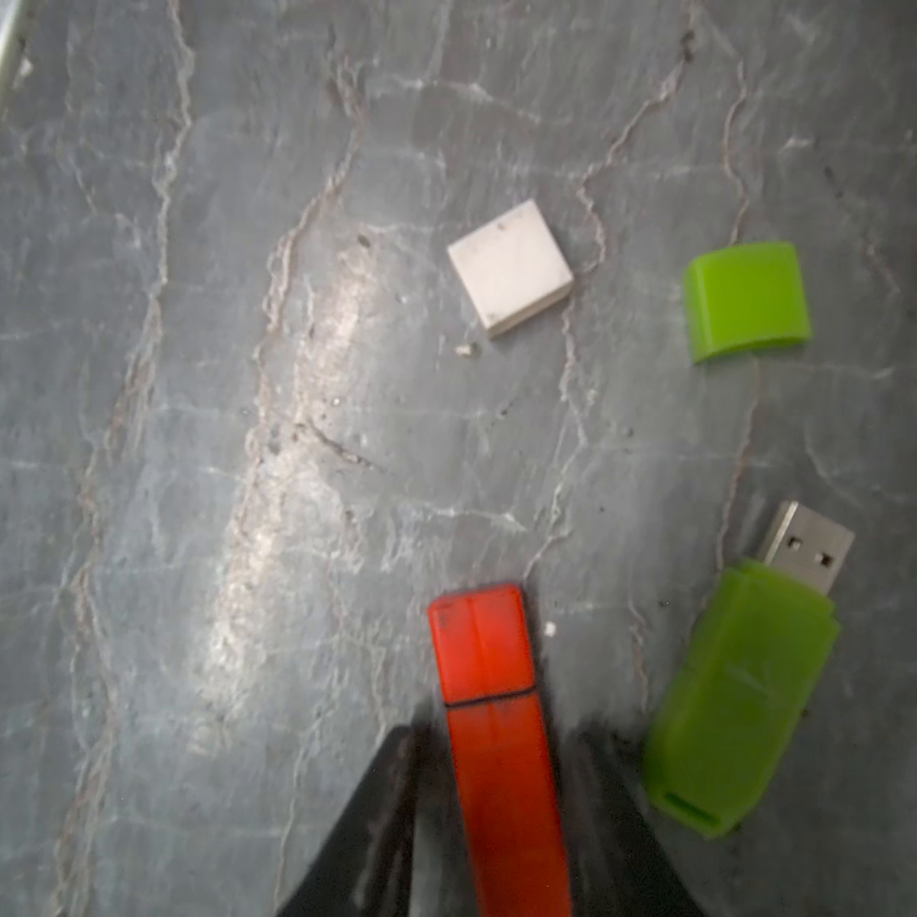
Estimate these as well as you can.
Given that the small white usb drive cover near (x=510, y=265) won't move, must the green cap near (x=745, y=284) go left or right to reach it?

left

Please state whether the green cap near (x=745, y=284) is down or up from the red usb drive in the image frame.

up

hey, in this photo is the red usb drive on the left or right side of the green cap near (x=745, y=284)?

left

